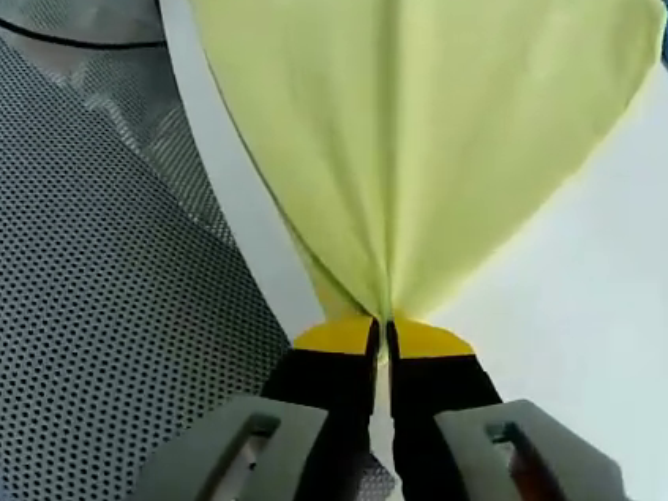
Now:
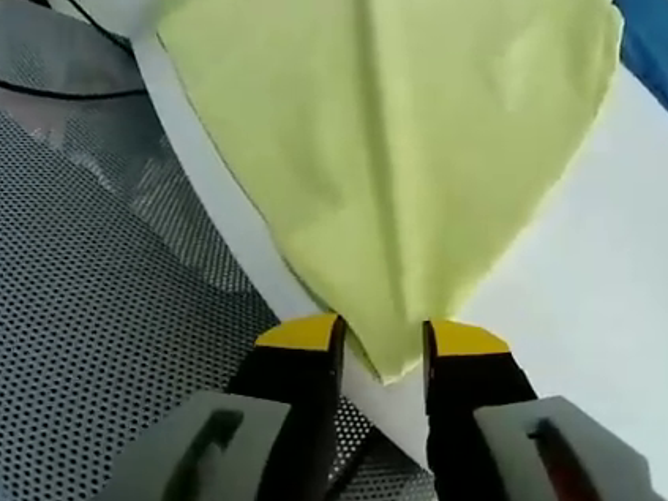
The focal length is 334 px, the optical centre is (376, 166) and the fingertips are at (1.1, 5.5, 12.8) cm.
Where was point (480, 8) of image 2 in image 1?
out of view
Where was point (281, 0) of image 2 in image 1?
out of view
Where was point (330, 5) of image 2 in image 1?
out of view
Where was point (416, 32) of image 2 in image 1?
[447, 1]
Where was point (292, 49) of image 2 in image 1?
[316, 6]
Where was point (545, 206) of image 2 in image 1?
[555, 202]
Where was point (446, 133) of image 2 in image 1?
[462, 109]
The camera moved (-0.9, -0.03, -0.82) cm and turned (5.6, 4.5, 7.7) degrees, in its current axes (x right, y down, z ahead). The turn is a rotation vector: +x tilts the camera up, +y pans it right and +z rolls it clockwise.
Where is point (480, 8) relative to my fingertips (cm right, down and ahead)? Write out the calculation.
Match in image 1: out of view, so can't triangulate
Estimated depth ≈ 17.9 cm
Right of the camera ≈ 6.3 cm
Down from the camera ≈ -9.6 cm
Offset = (right, down, depth) - fingertips = (6.3, -9.6, 17.9) - (1.1, 5.5, 12.8) = (5.2, -15.1, 5.1) cm
Between the fingers? no
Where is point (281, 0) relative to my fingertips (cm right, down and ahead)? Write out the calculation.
Match in image 1: out of view, so can't triangulate
Estimated depth ≈ 20.6 cm
Right of the camera ≈ -6.6 cm
Down from the camera ≈ -11.6 cm
Offset = (right, down, depth) - fingertips = (-6.6, -11.6, 20.6) - (1.1, 5.5, 12.8) = (-7.7, -17.1, 7.8) cm
Between the fingers? no
